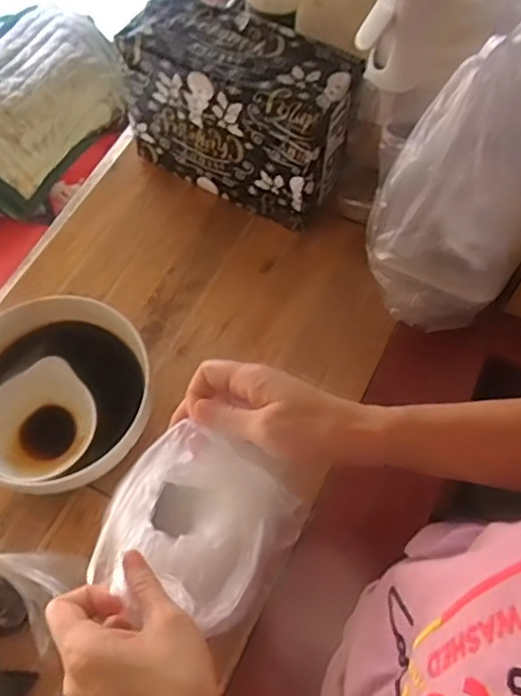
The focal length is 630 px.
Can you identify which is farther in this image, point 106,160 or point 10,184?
point 10,184

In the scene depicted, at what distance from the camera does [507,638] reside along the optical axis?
26.0 centimetres

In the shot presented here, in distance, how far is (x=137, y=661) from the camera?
327 mm

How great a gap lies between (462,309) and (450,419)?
23.0cm

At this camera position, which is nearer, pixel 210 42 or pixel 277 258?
pixel 210 42

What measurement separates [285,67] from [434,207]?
0.200 meters

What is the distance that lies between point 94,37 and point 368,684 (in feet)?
4.259

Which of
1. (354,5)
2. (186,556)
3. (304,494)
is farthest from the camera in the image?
(354,5)

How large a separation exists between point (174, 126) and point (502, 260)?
0.371 metres

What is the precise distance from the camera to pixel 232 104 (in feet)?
1.982

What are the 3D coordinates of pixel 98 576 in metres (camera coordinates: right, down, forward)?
(-0.100, 0.140, 0.384)

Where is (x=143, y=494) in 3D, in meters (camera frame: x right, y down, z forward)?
(-0.078, 0.097, 0.414)

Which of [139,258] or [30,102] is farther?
[30,102]

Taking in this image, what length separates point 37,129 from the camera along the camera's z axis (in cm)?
120.1

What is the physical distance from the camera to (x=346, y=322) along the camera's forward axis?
688mm

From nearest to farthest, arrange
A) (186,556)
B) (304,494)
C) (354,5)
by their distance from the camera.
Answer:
1. (186,556)
2. (304,494)
3. (354,5)

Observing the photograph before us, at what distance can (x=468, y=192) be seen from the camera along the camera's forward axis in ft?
1.774

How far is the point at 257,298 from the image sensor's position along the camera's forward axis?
692 mm

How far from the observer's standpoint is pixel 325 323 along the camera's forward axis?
687 mm

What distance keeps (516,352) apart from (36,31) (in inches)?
44.35

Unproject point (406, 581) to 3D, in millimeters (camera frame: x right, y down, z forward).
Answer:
(83, 133, 364)

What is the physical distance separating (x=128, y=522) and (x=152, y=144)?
1.585 feet

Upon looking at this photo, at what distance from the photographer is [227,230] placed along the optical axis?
731 millimetres
